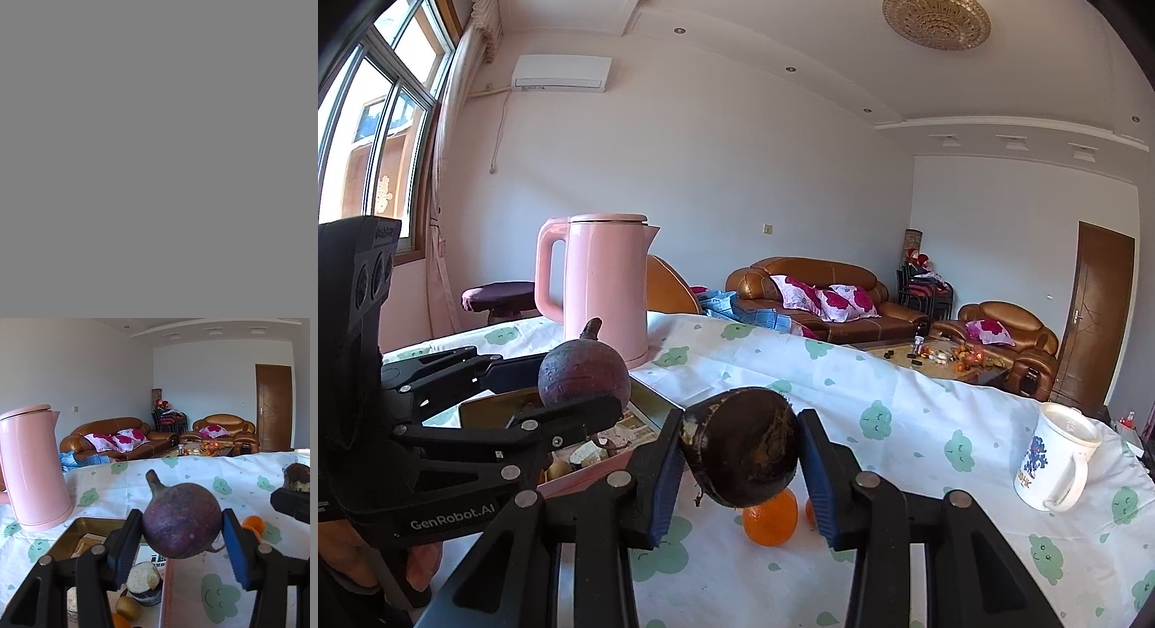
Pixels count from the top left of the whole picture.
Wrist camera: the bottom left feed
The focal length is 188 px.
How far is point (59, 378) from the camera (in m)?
2.096
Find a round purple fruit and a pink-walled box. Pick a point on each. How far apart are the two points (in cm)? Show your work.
Round purple fruit: pixel (182, 520), depth ~ 9.5 cm
Pink-walled box: pixel (165, 600), depth ~ 12.9 cm
Gap across the image ~ 8.7 cm
Depth gap = 12.9 - 9.5 = 3.4 cm
Distance = sqrt(gap across the image**2 + depth gap**2) = sqrt(8.7**2 + 3.4**2) = 9.3 cm
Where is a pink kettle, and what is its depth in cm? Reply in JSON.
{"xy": [31, 467], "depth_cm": 25.2}
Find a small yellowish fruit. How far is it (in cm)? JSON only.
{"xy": [129, 608], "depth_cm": 13.2}
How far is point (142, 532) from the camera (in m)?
0.105
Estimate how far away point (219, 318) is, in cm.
280.1
